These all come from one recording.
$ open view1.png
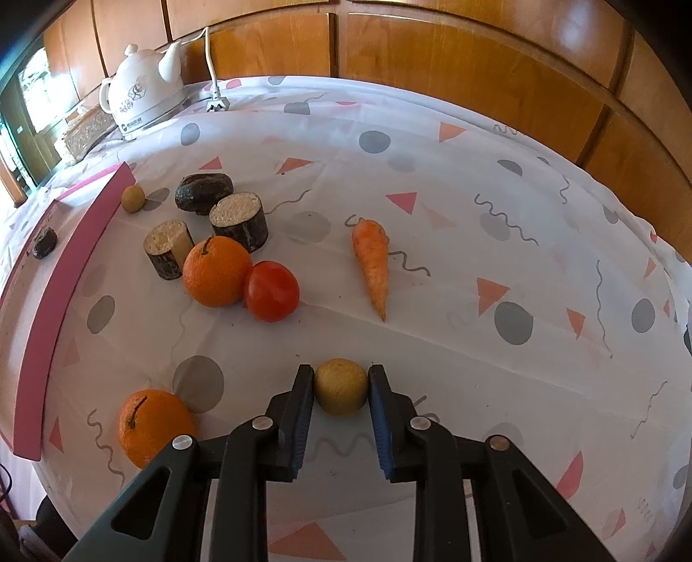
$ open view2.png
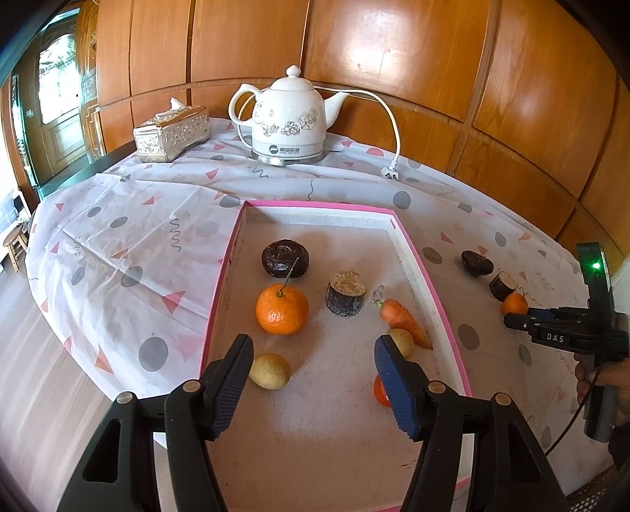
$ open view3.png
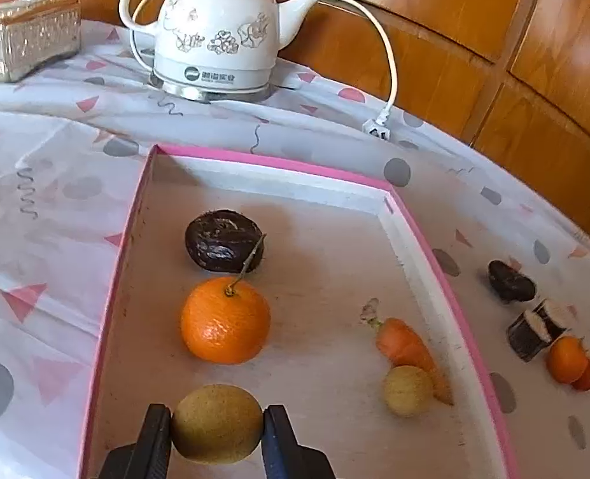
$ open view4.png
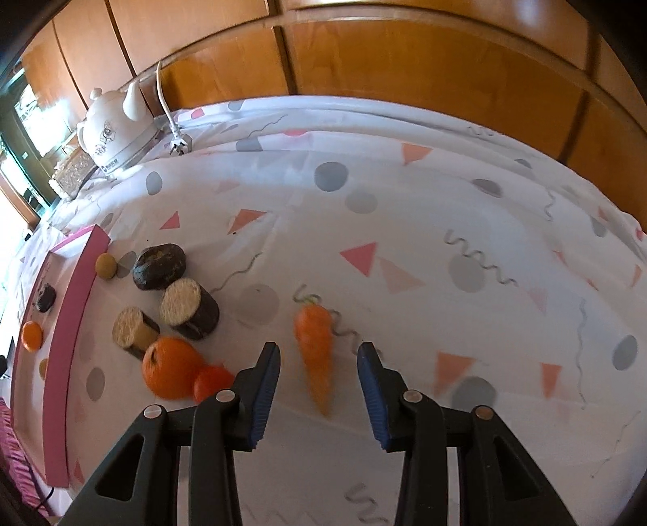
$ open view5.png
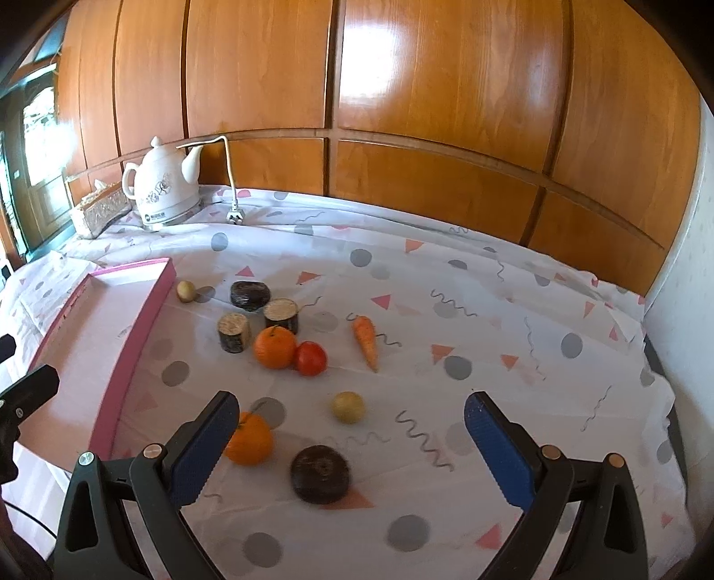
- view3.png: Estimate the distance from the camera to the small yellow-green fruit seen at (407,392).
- 0.17 m
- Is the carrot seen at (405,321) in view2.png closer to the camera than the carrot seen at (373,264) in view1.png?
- no
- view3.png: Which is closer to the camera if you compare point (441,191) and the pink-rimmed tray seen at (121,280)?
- the pink-rimmed tray seen at (121,280)
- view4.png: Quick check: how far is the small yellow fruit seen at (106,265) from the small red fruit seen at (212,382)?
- 0.18 m
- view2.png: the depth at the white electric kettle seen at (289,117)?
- 0.36 m
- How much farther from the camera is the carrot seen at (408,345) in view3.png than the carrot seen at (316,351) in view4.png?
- 0.07 m
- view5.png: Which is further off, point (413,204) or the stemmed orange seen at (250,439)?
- point (413,204)
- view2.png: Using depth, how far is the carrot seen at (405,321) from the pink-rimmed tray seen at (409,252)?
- 0.09 m
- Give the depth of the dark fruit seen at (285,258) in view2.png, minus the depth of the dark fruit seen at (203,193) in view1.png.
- 0.06 m
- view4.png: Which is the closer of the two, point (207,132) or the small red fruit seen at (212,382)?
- the small red fruit seen at (212,382)
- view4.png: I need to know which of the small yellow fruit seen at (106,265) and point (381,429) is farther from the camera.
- the small yellow fruit seen at (106,265)
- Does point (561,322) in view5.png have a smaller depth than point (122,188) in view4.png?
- no
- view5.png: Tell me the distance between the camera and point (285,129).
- 0.43 m
